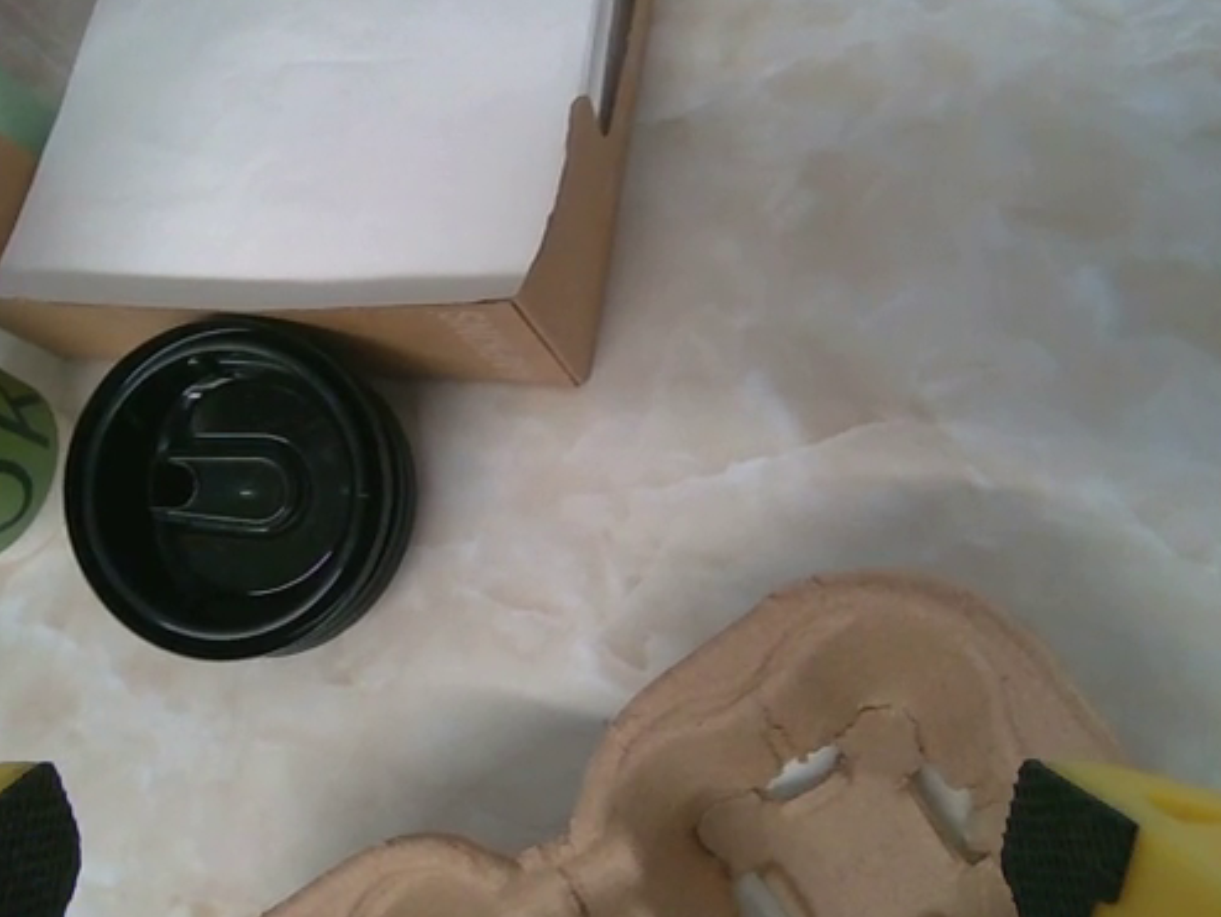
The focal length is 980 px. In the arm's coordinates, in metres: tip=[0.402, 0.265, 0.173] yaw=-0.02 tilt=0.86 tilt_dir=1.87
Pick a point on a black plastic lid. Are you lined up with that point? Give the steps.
Black plastic lid: at (236, 475)
Spot straight below the gripper: (762, 801)
Error right in the image ≈ -0.137 m
Error up in the image ≈ 0.088 m
Image right, in the arm's axes = (cos(yaw), sin(yaw)) = (cos(-0.02), sin(-0.02)) = (1.000, -0.020)
Image up, in the arm's axes = (-sin(yaw), cos(yaw)) = (0.020, 1.000)
Move = error right × image right + error up × image up = -0.137 × (1.000, -0.020) + 0.088 × (0.020, 1.000) = (-0.135, 0.091) m
Goal = tip + move = (0.402, 0.265) + (-0.135, 0.091) = (0.267, 0.356) m
Length of the move = √((-0.135)² + 0.091²) = 0.163 m
Lined up (within 0.02 m)? 0.163 ≥ 0.02, so no
